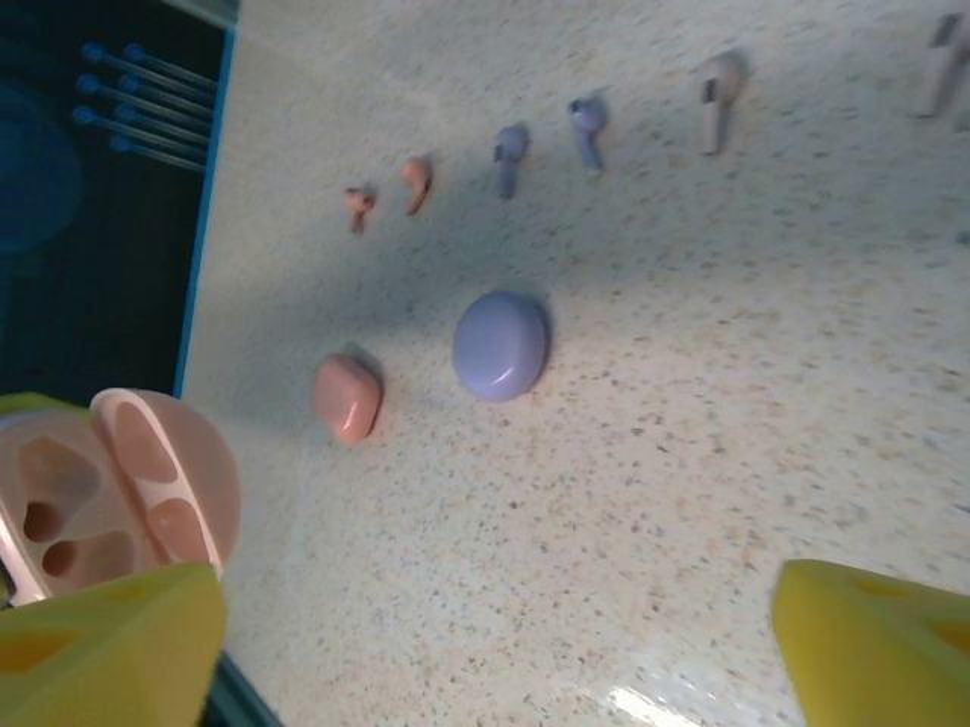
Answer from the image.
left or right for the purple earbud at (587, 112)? right
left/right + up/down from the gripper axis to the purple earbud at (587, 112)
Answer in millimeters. right: 38, up: 60
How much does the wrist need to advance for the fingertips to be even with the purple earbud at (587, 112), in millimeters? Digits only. 194
